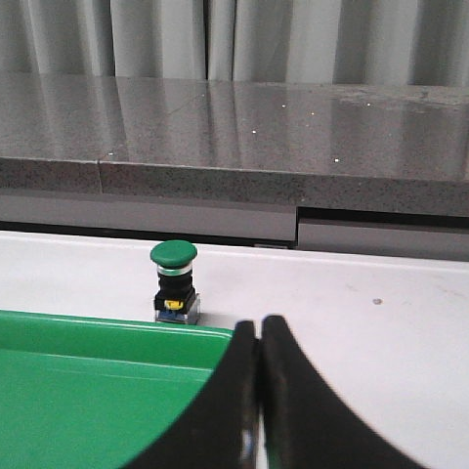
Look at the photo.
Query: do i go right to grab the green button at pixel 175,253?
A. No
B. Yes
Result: A. No
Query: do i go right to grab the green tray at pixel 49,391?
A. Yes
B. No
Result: B. No
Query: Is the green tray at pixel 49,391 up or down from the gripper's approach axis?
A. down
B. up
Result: A. down
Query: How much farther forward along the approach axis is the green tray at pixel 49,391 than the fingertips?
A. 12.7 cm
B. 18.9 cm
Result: B. 18.9 cm
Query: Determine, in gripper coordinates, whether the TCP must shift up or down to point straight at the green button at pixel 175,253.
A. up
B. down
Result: B. down
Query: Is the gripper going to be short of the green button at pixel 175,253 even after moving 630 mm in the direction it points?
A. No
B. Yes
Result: A. No
